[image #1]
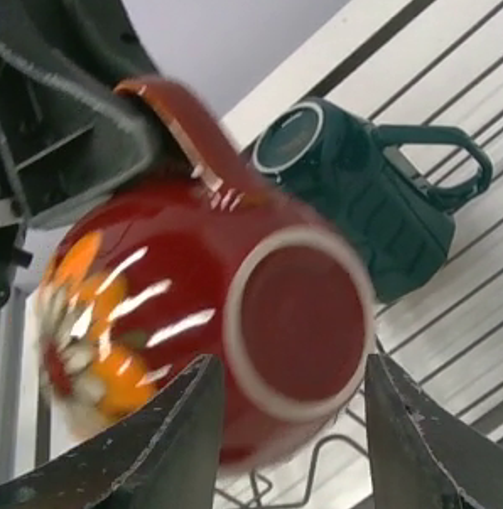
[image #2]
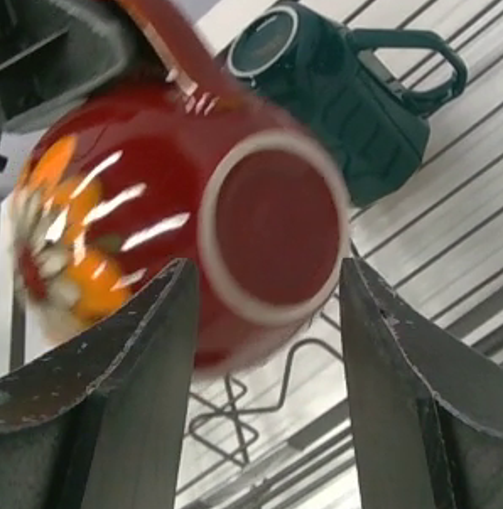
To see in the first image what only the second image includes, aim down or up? Down
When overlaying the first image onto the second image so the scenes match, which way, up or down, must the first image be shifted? Up
